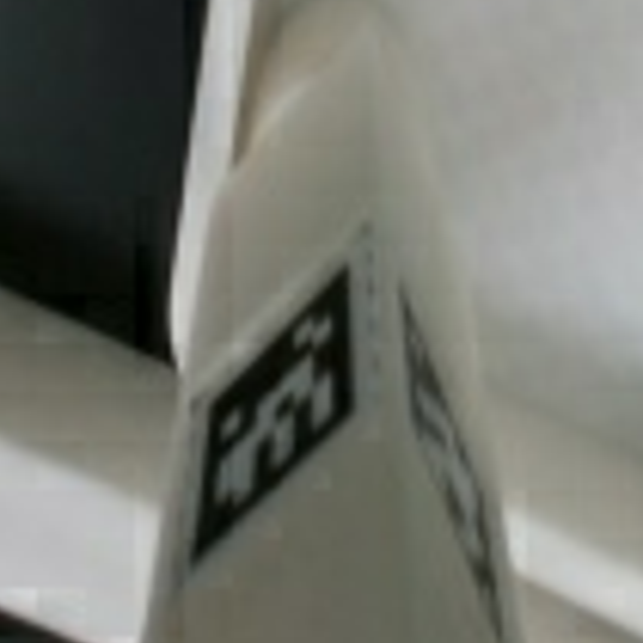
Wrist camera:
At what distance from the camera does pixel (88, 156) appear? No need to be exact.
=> 18 centimeters
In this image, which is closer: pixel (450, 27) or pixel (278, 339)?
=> pixel (278, 339)
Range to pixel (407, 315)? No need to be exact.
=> 11 centimeters
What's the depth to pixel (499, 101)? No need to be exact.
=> 18 centimeters
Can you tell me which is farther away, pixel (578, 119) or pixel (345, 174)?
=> pixel (578, 119)
